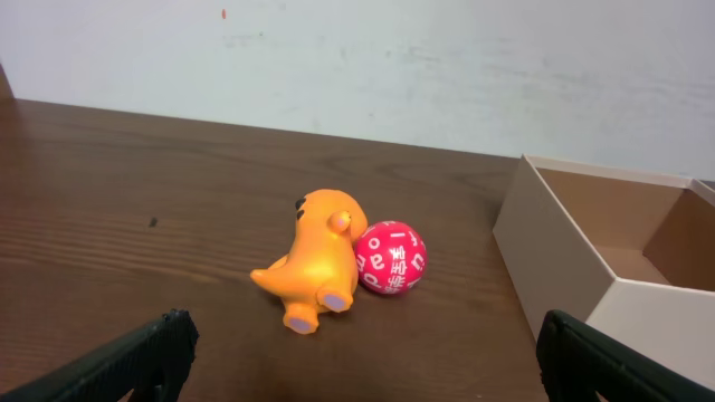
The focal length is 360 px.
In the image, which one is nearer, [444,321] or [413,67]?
[444,321]

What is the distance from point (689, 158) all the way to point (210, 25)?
2.662ft

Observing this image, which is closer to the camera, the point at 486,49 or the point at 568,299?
the point at 568,299

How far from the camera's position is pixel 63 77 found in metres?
0.571

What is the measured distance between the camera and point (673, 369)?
26.4 cm

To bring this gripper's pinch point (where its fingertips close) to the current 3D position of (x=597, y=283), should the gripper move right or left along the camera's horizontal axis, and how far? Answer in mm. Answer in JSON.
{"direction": "right", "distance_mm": 158}

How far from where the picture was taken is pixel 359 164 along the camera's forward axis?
538mm

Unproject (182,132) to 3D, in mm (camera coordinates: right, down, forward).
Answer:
(-277, -109, 560)

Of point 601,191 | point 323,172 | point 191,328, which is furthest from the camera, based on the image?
point 323,172

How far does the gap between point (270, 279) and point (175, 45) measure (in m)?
0.464

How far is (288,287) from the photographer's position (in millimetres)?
253

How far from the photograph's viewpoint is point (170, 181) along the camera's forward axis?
0.441 metres

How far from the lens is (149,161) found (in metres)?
0.474

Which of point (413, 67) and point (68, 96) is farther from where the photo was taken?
point (68, 96)

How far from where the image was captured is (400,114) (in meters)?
0.590

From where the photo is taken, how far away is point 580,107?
1.887ft

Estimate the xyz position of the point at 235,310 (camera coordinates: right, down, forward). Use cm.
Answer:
(-10.2, 8.8, 29.2)

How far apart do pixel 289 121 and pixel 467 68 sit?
0.292m

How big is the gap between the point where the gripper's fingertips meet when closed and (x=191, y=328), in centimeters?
4.5

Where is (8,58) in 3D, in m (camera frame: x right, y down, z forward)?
(-0.547, -0.223, 0.558)

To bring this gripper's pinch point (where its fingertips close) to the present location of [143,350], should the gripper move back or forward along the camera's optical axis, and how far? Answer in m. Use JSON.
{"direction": "back", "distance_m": 0.019}

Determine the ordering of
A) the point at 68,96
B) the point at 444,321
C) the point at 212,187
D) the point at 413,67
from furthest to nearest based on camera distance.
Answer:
the point at 68,96, the point at 413,67, the point at 212,187, the point at 444,321

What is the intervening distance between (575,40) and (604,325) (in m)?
0.448

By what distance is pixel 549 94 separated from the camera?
56.4cm

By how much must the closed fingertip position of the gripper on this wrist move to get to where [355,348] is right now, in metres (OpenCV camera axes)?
(-0.003, 0.078, 0.181)

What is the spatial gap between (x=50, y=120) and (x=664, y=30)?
2.986ft

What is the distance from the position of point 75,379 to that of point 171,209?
1.213 ft
